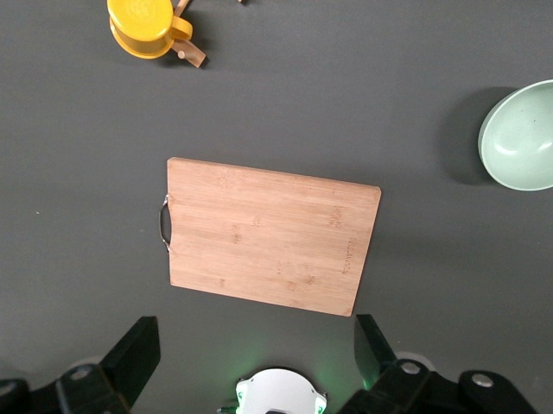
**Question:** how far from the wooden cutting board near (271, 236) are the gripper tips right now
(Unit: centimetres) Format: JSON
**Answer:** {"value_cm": 38.4}

